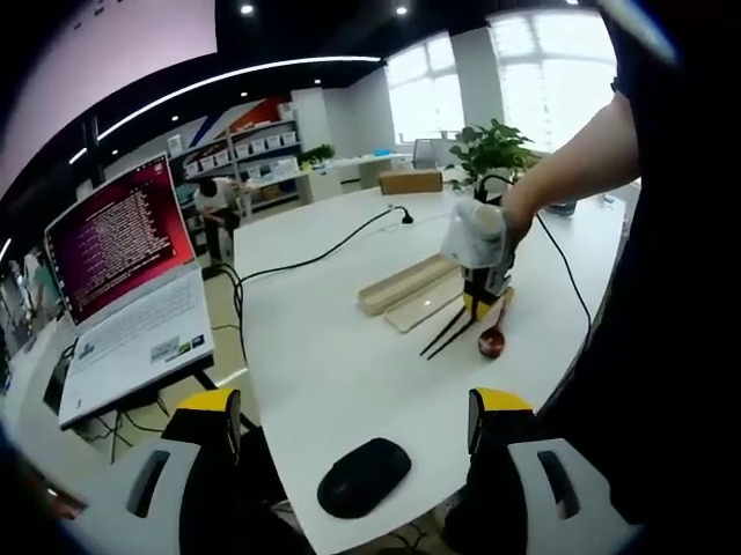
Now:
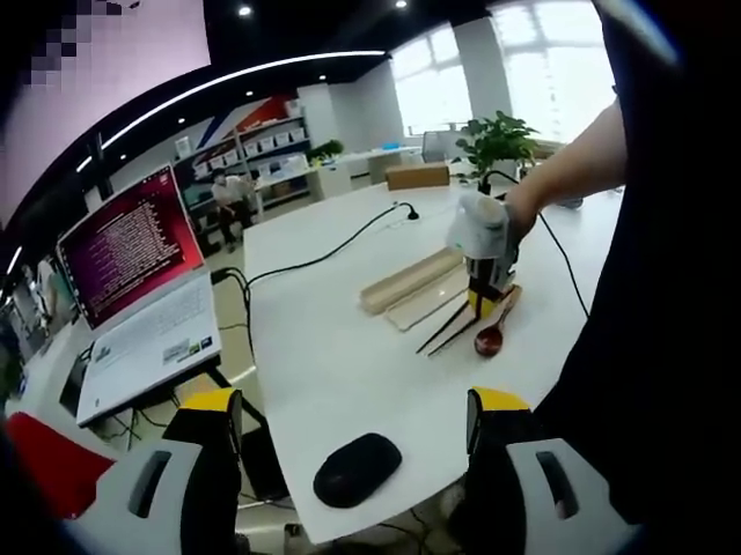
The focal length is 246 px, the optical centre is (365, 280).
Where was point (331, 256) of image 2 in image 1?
[326, 256]
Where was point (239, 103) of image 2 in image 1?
[232, 103]
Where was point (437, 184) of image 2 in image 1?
[430, 190]
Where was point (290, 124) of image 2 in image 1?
[282, 127]
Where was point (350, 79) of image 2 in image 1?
[344, 84]
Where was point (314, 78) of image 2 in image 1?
[309, 81]
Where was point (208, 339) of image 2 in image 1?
[200, 337]
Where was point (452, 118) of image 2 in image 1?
[444, 126]
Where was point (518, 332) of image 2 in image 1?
[516, 333]
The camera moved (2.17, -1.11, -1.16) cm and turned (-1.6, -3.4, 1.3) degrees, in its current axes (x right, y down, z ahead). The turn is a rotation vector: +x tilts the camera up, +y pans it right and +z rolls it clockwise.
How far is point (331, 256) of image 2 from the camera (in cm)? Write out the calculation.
Same point in image 1: (326, 256)
Lens distortion: small
Without the rotation = (326, 256) rotated by (1.6, 3.4, -1.3) degrees = (340, 250)
Parallax in x = 340 - 331 = 9 px, too small to triangulate
Depth: about 64.4 cm
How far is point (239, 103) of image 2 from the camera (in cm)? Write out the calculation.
Same point in image 1: (232, 103)
Lens distortion: too large to triangulate
Depth: about 383.7 cm
